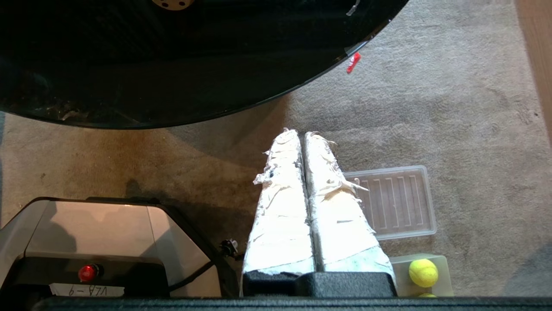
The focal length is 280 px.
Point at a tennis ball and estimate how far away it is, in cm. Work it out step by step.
Location: (423, 272)
Edge pixels: (423, 258), (423, 287)
Span in pixels = 287 - 258 = 29 px
Real span: about 6.8 cm
Depth = focal length * real span / span in pixels = 280 * 6.8 / 29 = 65.7 cm
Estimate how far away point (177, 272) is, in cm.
47.0
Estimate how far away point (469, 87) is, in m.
0.78
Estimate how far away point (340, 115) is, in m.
0.77
